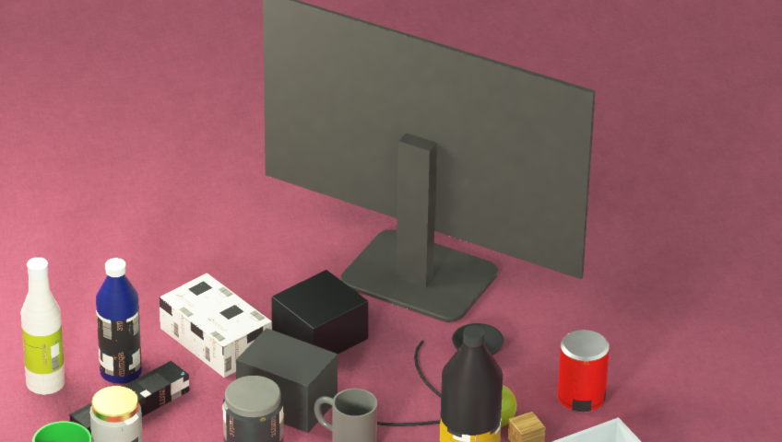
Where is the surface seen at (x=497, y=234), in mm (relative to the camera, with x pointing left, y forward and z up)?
(-168, 4763, -21)

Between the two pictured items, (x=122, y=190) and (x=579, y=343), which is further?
(x=122, y=190)

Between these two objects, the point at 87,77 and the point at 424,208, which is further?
the point at 87,77

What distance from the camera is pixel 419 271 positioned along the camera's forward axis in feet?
15.913

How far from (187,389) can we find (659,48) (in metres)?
1.266

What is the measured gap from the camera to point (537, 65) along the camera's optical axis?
17.724 ft

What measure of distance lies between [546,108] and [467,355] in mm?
476

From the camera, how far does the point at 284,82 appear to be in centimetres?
480.9

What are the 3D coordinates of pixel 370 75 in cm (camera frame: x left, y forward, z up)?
(3.2, 471.3, 22.8)

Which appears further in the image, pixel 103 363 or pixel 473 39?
pixel 473 39

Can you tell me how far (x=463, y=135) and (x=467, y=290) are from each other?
0.298 m

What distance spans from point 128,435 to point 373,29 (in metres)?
0.748

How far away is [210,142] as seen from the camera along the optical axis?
519.8 centimetres

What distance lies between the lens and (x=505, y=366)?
185.90 inches

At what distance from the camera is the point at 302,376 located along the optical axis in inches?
179.09

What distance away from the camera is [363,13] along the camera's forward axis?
5.533m

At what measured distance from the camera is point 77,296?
4.847 m
